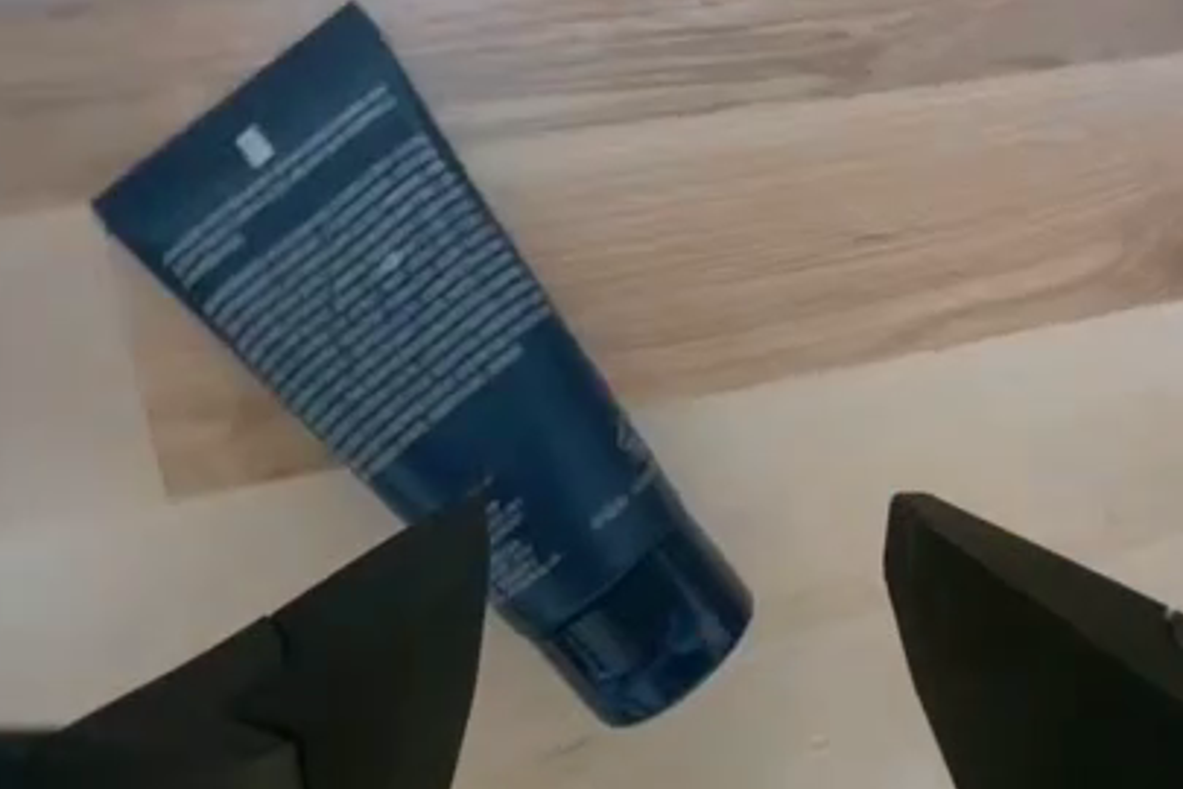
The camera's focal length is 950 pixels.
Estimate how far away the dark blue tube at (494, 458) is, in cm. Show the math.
Physical size ~ 9.9 cm
Edges: (221, 102), (678, 698)
Size in the image = sqrt((678 - 221)**2 + (698 - 102)**2) = 751 px
Depth = focal length * physical size / size in the image = 950 * 9.9 / 751 = 12.5 cm
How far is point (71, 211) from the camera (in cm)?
13.1
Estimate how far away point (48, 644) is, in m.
0.138
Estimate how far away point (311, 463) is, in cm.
14.3
